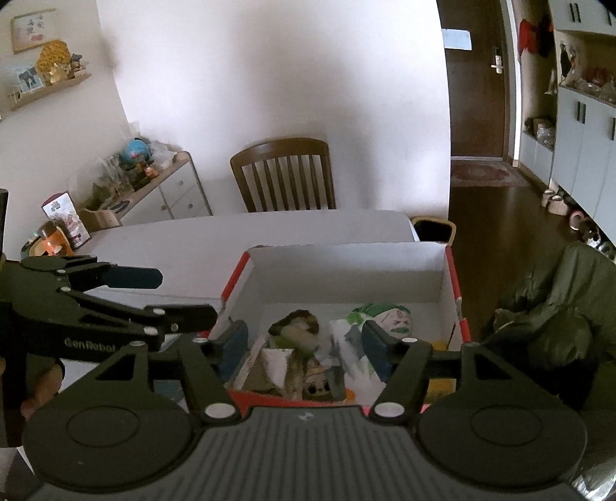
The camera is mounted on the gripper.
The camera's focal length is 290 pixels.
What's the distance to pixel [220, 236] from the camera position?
653 mm
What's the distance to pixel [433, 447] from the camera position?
44 mm
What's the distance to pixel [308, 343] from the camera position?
330 mm
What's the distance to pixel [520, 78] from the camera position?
1699 mm
